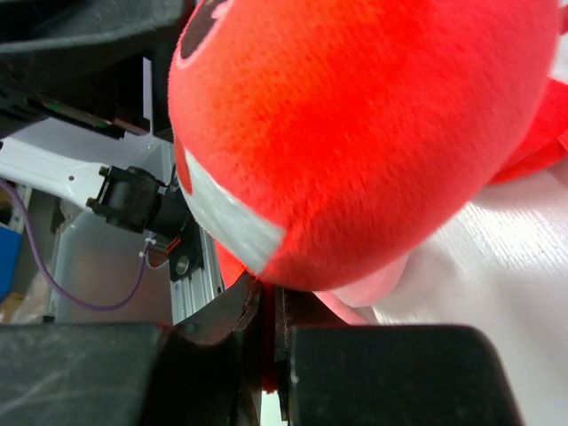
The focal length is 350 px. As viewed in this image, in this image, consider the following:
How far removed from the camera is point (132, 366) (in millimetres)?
31

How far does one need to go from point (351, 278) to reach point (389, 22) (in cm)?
6.0

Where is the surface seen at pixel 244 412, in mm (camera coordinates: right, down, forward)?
(-8, 38, 68)

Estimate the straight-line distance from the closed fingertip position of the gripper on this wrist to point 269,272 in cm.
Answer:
5.8

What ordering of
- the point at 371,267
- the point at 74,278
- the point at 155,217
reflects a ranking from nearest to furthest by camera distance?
the point at 371,267
the point at 155,217
the point at 74,278

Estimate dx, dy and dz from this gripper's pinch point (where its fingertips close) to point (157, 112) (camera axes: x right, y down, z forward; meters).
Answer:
(-0.067, -0.077, 0.047)

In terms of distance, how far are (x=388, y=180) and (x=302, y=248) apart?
2.5 centimetres

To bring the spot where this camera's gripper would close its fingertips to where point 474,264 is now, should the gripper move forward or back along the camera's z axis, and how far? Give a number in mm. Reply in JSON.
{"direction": "forward", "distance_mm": 145}

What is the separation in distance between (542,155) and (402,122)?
23.4 cm

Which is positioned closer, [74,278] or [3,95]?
[3,95]

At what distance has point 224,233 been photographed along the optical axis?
0.09 meters

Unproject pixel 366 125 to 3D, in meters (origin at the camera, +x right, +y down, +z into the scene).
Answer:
(0.017, -0.019, 0.074)

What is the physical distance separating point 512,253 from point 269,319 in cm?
26.1

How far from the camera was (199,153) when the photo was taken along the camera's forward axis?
0.08 metres

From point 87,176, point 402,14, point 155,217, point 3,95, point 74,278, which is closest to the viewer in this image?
point 402,14

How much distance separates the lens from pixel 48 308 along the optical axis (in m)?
0.83

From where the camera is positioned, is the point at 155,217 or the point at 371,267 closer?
the point at 371,267

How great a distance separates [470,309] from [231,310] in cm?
26.4

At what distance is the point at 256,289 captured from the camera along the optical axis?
10.1 cm

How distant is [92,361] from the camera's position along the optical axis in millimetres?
32

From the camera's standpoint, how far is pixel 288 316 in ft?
0.27

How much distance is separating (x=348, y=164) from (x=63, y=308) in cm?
91.3

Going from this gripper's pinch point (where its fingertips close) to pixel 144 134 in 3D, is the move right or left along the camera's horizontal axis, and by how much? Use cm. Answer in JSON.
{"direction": "left", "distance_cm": 7.6}

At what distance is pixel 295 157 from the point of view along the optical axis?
0.249 feet

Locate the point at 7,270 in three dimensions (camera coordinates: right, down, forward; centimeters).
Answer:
(-130.4, 25.6, 162.5)

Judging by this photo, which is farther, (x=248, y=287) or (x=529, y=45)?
(x=248, y=287)

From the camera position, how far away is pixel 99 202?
46.3 centimetres
